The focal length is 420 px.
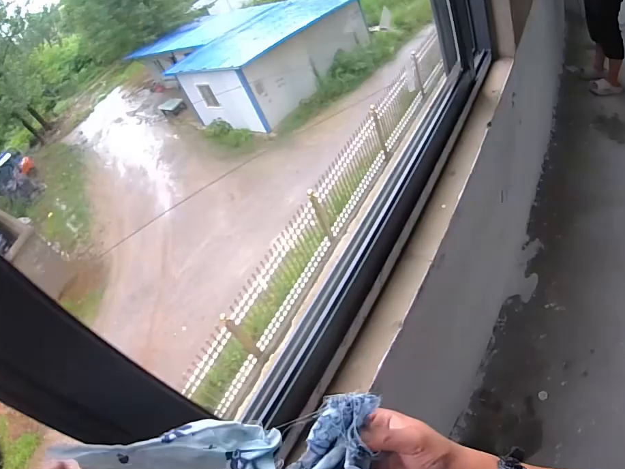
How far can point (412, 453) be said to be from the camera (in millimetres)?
311

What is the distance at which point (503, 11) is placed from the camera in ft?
3.097

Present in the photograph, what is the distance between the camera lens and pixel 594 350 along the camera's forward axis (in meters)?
1.359

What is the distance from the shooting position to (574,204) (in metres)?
1.781

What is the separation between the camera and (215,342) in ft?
18.270
